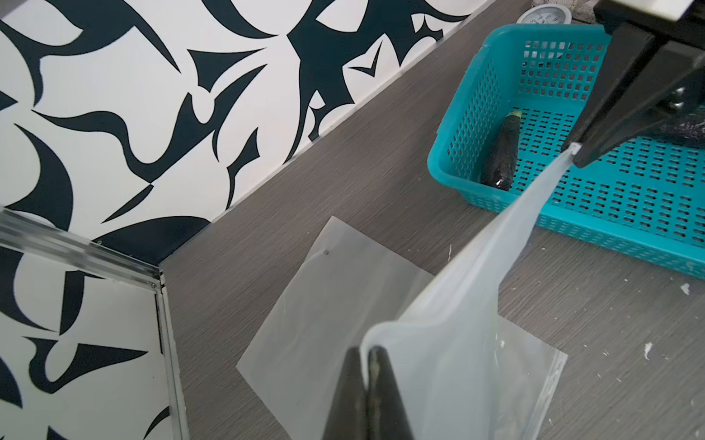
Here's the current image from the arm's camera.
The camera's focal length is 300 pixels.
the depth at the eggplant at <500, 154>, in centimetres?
40.0 centimetres.
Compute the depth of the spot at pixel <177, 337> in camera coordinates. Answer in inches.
20.4 inches.
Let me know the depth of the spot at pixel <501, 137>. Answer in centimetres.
41.7 centimetres.
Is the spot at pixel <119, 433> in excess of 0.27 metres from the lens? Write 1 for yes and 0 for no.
1
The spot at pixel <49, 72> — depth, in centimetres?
37.9 centimetres.
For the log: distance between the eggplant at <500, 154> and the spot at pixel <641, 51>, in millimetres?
228 millimetres.
